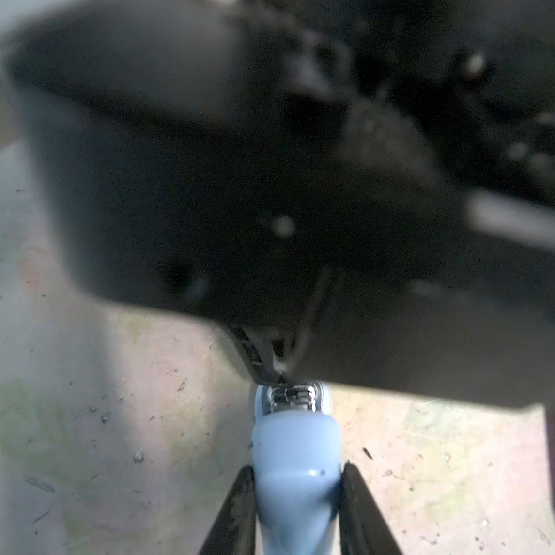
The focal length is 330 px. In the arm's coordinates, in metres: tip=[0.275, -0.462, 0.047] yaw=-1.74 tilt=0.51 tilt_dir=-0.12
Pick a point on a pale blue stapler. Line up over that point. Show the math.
Pale blue stapler: pixel (297, 442)
Going straight down, the gripper lands at: (292, 480)
Error right in the image ≈ 0.001 m
Error up in the image ≈ 0.012 m
Image right, in the arm's axes = (cos(yaw), sin(yaw)) = (cos(-1.74), sin(-1.74)) = (-0.168, -0.986)
Image up, in the arm's axes = (-sin(yaw), cos(yaw)) = (0.986, -0.168)
Move = error right × image right + error up × image up = 0.001 × (-0.168, -0.986) + 0.012 × (0.986, -0.168) = (0.012, -0.003) m
Target = tip + move = (0.275, -0.462) + (0.012, -0.003) = (0.287, -0.465) m
Distance to move = √(0.012² + (-0.003)²) = 0.012 m
Lined up before the move (within 0.02 m)? 0.012 < 0.02, so yes
